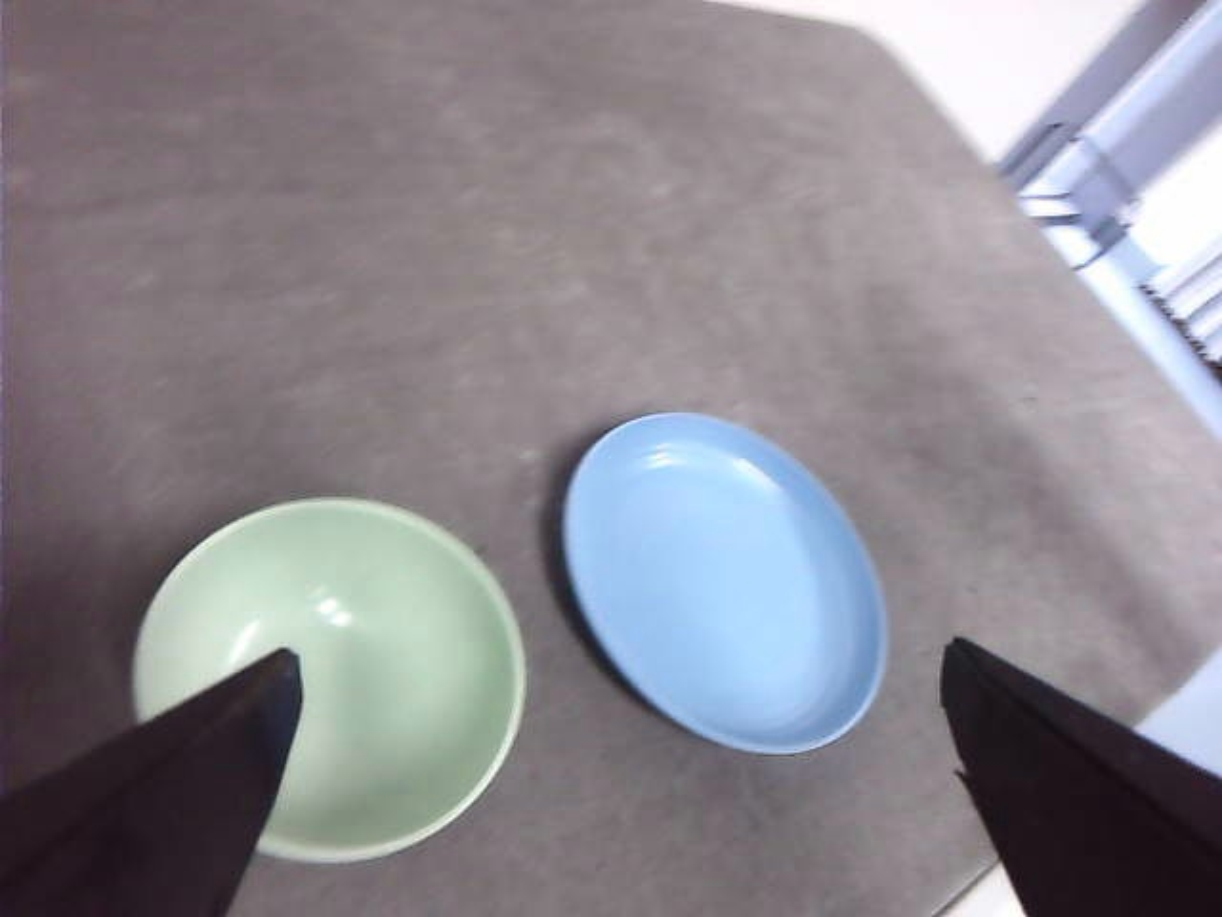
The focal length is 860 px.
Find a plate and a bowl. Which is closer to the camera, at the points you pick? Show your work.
Plate: at (728, 579), depth ≈ 49.0 cm
Bowl: at (329, 673), depth ≈ 36.4 cm
Depths: 36.4 < 49.0
Closer: bowl
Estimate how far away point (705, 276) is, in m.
0.647
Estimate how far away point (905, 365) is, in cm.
70.5
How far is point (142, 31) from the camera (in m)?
0.522
